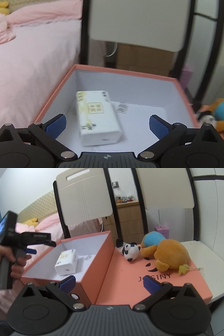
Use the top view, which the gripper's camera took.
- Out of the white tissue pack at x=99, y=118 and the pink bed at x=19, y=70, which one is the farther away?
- The white tissue pack
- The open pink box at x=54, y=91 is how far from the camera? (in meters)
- 0.273 meters
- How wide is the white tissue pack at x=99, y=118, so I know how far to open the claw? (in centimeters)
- 8.5 centimeters
